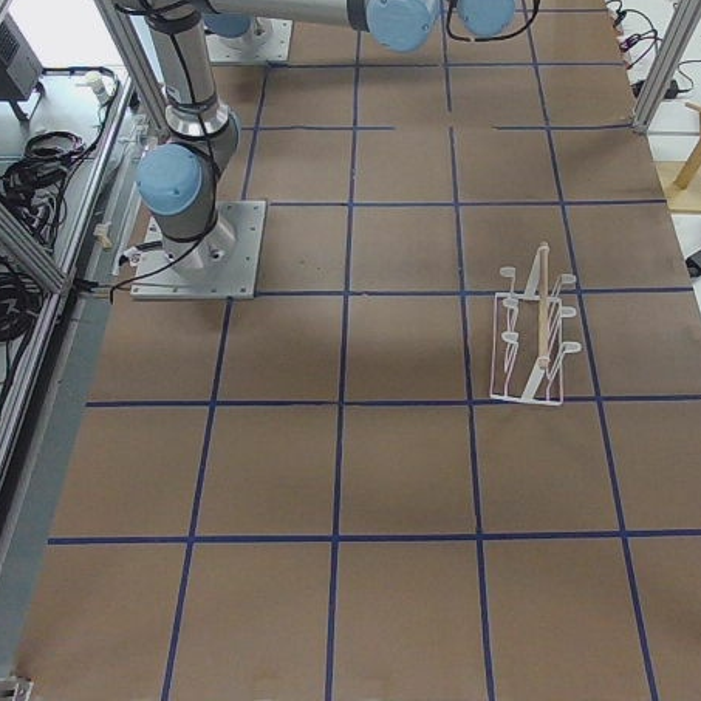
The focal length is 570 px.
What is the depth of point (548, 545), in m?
0.937
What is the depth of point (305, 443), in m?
1.026
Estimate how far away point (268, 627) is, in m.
0.885
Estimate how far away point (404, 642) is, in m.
0.870
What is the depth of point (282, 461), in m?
1.010
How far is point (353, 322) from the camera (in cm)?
114.9
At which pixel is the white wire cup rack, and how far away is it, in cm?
(525, 353), 110.5 cm
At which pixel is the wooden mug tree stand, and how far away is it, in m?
(694, 181), 1.395 m
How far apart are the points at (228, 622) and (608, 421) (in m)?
0.723
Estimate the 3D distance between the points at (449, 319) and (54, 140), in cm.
203.8
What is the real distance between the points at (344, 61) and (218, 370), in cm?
94.3
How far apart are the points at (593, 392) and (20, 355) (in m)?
1.775
